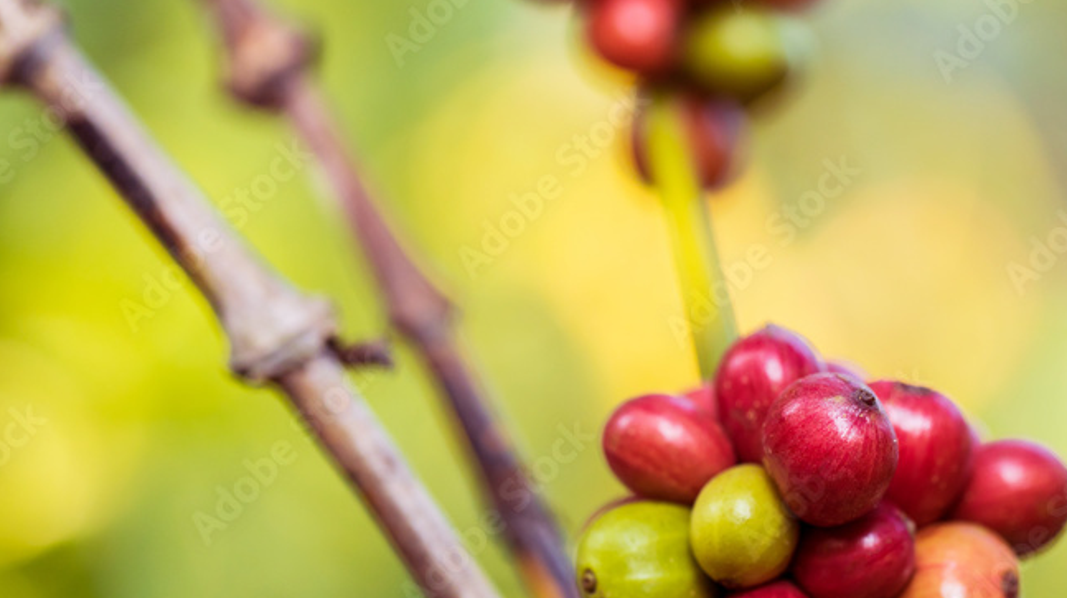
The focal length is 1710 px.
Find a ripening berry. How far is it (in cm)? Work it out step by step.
Location: (828, 448)
Edges: (818, 374), (840, 523)
Size in pixels = √((840 - 818)² + (523 - 374)²) = 151 px
True size ≈ 1.3 cm
Distance = focal length · true size / size in pixels = 1710 · 1.3 / 151 = 14.7 cm
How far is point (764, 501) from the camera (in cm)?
16.0
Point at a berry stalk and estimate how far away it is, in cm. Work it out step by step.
Location: (691, 234)
Edges: (658, 89), (718, 366)
Size in pixels = √((718 - 658)² + (366 - 89)²) = 283 px
True size ≈ 3.2 cm
Distance = focal length · true size / size in pixels = 1710 · 3.2 / 283 = 19.3 cm
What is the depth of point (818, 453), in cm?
15.1
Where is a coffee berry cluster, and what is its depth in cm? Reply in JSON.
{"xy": [799, 559], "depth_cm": 16.4}
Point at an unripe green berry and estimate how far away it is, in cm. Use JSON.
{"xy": [643, 577], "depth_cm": 16.1}
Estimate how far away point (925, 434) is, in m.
0.166
